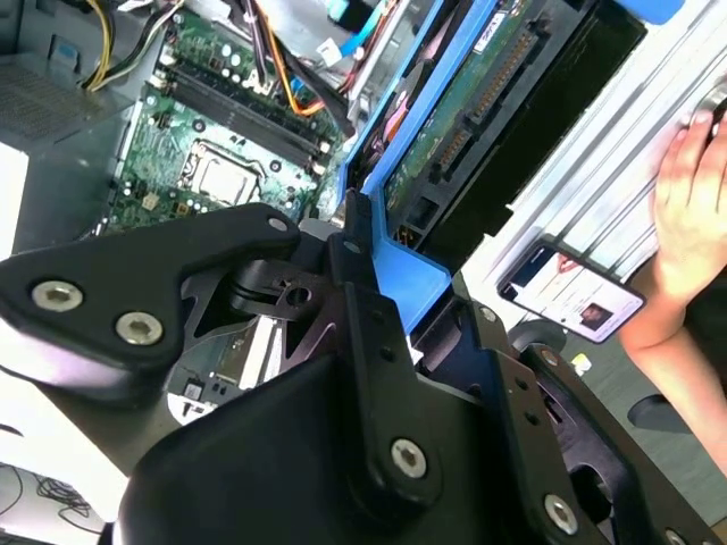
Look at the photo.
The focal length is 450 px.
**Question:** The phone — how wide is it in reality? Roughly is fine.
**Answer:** 78 millimeters

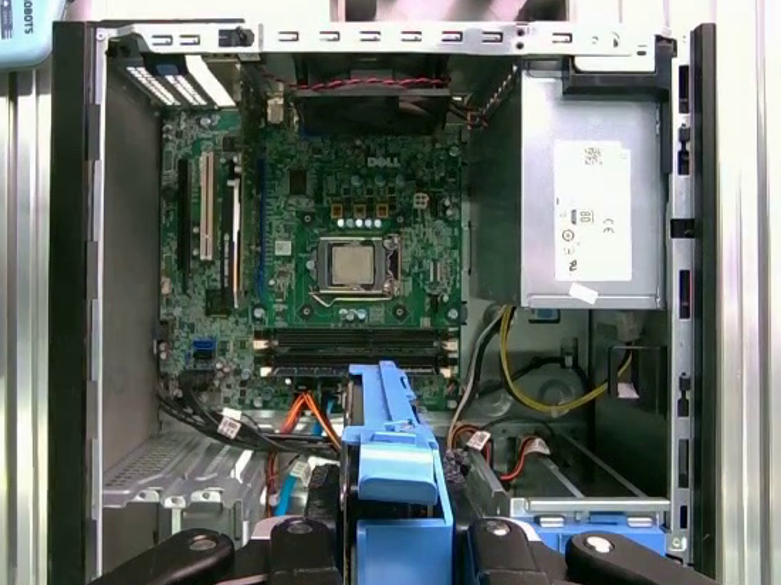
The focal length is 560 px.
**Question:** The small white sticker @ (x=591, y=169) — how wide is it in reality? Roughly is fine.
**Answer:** 43 millimeters

